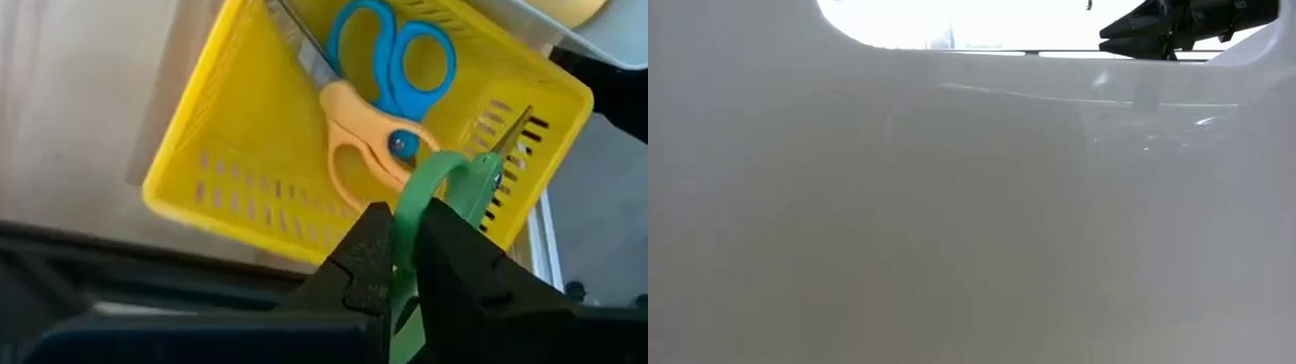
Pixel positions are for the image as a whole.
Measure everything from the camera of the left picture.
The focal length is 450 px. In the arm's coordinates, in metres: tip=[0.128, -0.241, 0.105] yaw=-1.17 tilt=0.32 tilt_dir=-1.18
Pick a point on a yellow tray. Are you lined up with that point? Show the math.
Yellow tray: at (228, 150)
Where the gripper would land: (302, 104)
Error right in the picture ≈ -0.036 m
Error up in the picture ≈ -0.018 m
Picture right, in the arm's axes = (cos(yaw), sin(yaw)) = (cos(-1.17), sin(-1.17)) = (0.390, -0.921)
Picture up, in the arm's axes = (-sin(yaw), cos(yaw)) = (0.921, 0.390)
Move = error right × picture right + error up × picture up = -0.036 × (0.390, -0.921) + (-0.018) × (0.921, 0.390) = (-0.031, 0.026) m
New position = tip + move = (0.128, -0.241) + (-0.031, 0.026) = (0.097, -0.215) m
Distance to move = √((-0.031)² + 0.026²) = 0.040 m
Lined up (within 0.02 m)? 0.040 ≥ 0.02, so no
